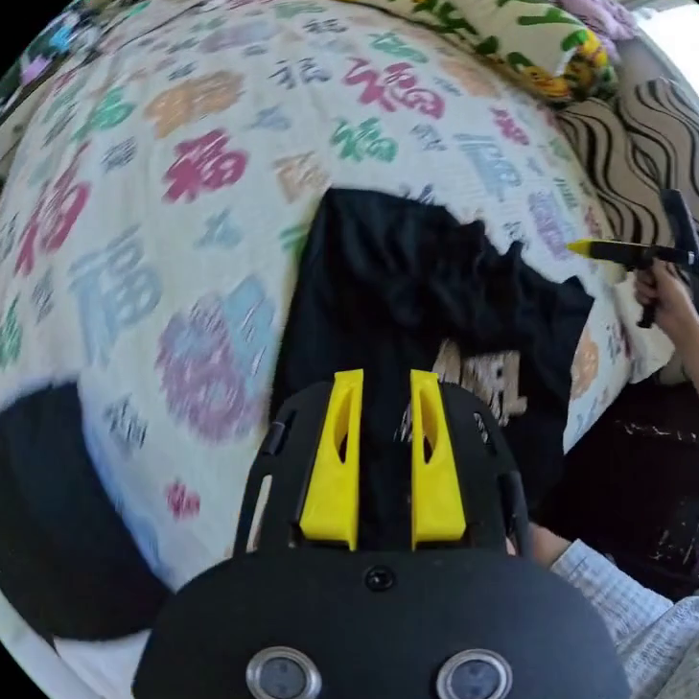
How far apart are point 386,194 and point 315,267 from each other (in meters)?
0.142

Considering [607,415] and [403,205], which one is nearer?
[403,205]

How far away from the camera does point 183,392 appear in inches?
10.29

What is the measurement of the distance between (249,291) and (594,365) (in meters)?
0.658

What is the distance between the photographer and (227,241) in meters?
0.281

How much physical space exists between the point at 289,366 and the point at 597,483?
0.738 metres

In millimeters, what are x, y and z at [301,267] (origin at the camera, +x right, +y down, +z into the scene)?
(-55, -93, 295)

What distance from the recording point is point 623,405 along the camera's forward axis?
482 millimetres

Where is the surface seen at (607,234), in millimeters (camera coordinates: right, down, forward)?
(725, -356, 501)

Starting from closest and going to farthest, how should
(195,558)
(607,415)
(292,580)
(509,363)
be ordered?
(292,580) → (195,558) → (509,363) → (607,415)

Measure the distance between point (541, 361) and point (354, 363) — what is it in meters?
0.281

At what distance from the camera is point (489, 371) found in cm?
33.3

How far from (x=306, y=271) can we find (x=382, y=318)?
100mm

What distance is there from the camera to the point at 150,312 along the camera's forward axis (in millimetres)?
257

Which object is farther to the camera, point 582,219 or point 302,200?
point 582,219

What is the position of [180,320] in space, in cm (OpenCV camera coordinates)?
(-18.6, -3.3, 26.5)

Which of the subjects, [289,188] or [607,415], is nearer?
[289,188]

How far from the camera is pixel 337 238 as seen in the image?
0.978ft

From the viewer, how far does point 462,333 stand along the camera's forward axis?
32.0 centimetres

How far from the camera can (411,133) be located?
34.0 cm

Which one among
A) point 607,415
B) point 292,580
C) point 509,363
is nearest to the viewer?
point 292,580

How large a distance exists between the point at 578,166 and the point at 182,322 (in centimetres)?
101.6

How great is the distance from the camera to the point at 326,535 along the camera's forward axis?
5.9 centimetres
